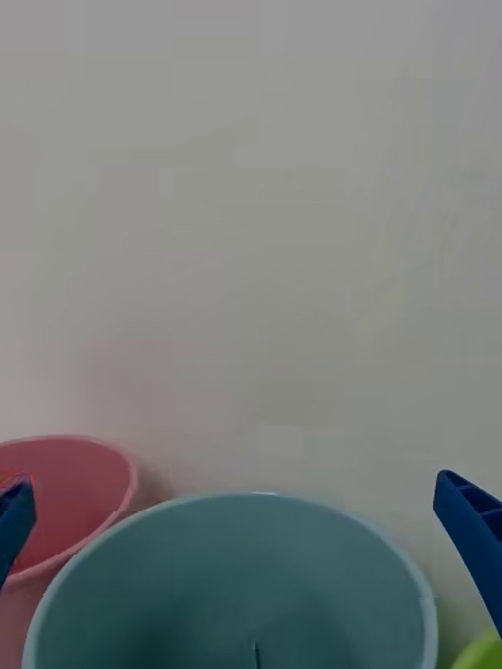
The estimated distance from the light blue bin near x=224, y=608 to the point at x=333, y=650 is 6.3 cm.
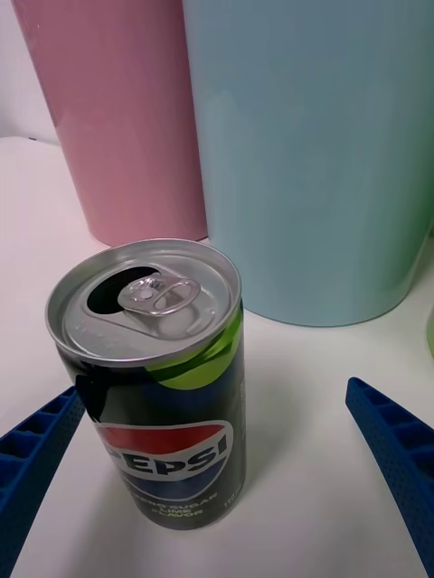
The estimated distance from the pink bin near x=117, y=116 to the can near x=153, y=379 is 21.1 cm.
